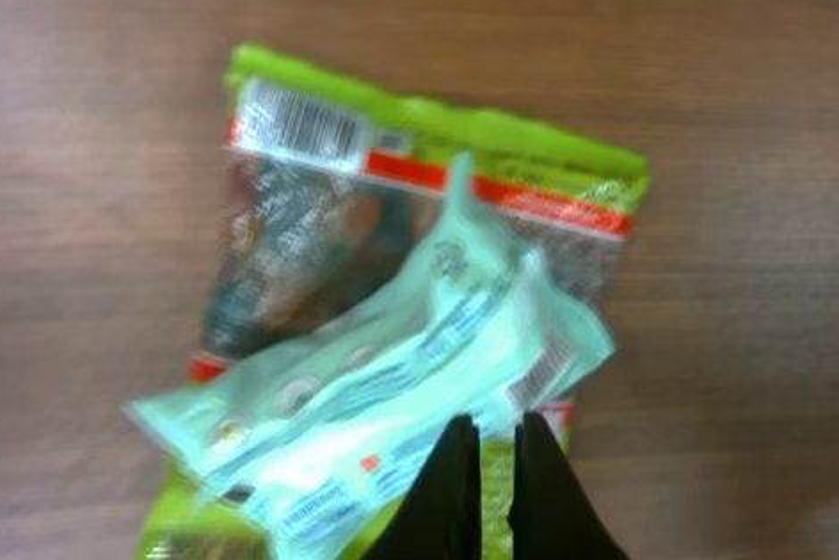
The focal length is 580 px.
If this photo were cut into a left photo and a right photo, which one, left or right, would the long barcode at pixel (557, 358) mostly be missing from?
left
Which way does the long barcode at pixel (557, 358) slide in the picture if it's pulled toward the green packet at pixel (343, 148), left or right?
left
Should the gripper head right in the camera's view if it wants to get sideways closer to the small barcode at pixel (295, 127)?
no
